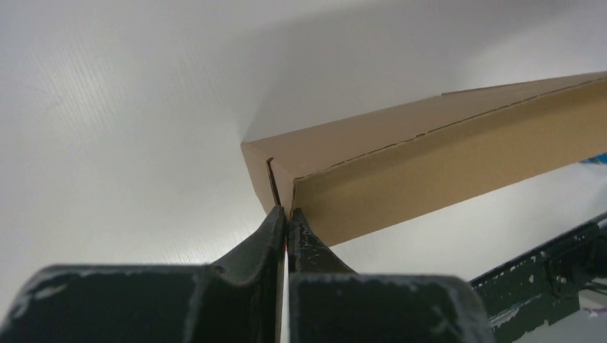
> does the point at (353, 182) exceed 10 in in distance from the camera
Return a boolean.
False
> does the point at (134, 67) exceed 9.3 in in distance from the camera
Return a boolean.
True
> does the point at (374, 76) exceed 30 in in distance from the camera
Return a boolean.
False
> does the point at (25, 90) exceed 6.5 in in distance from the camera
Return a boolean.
True
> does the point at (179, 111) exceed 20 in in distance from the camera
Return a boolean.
False
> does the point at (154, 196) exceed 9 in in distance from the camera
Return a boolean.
True
